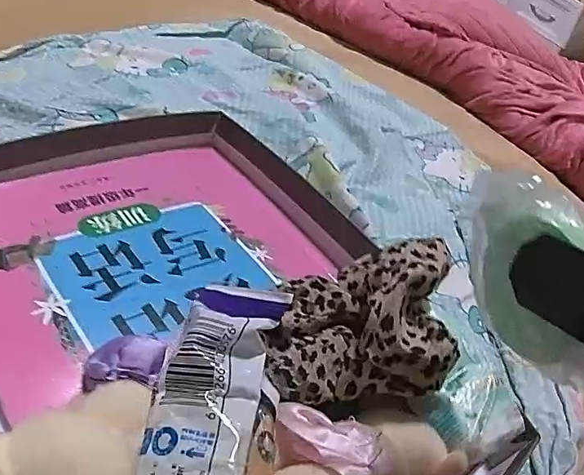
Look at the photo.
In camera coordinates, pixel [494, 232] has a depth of 12 centimeters.
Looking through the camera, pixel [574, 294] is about 10 centimeters away.
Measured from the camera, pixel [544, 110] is 68 centimeters away.
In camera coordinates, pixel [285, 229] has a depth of 33 centimeters.
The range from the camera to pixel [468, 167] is 51 centimeters.
